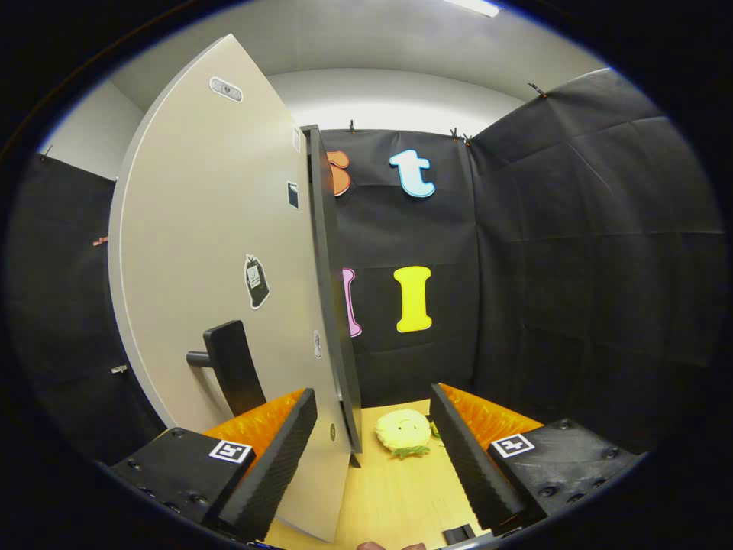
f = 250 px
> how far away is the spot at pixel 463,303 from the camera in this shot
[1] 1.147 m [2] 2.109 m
[1]
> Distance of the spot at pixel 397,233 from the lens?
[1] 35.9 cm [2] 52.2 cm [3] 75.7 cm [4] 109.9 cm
[4]
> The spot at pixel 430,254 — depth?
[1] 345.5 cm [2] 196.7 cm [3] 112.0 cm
[3]
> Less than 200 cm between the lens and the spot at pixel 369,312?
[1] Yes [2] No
[1]
